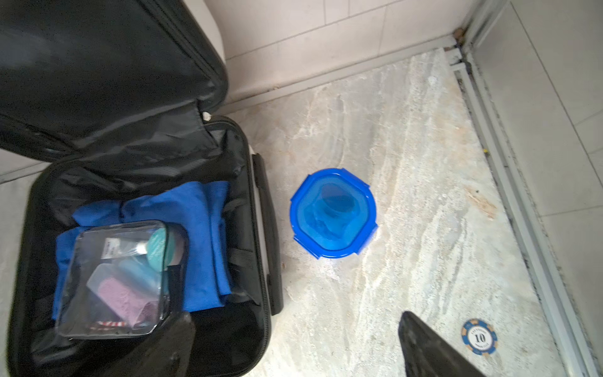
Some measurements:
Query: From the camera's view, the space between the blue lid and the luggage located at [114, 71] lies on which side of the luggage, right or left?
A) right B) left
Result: A)
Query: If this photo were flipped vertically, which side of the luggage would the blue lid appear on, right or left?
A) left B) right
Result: B)
